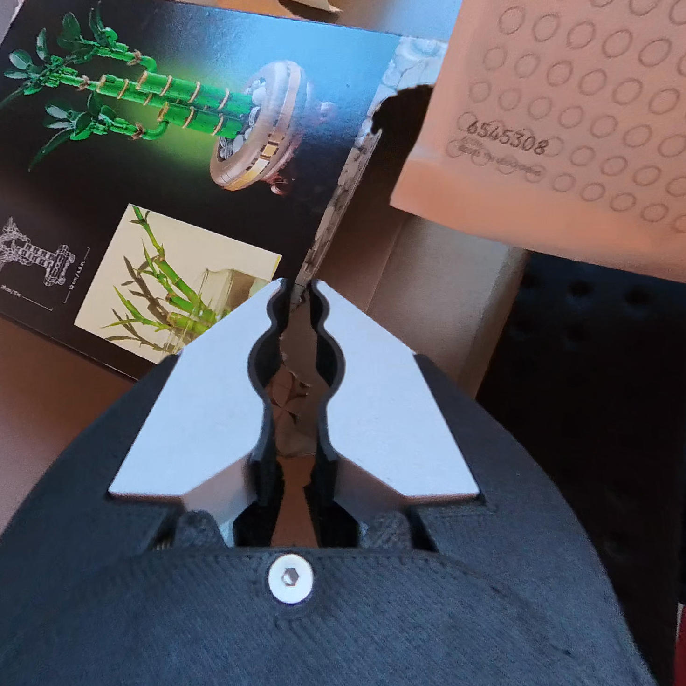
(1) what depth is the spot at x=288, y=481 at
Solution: It's 8.4 in away.
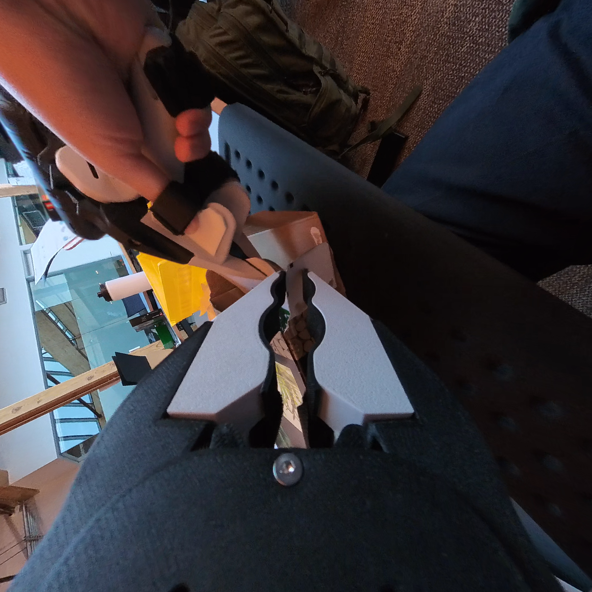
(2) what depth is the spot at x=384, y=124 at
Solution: It's 29.3 in away.
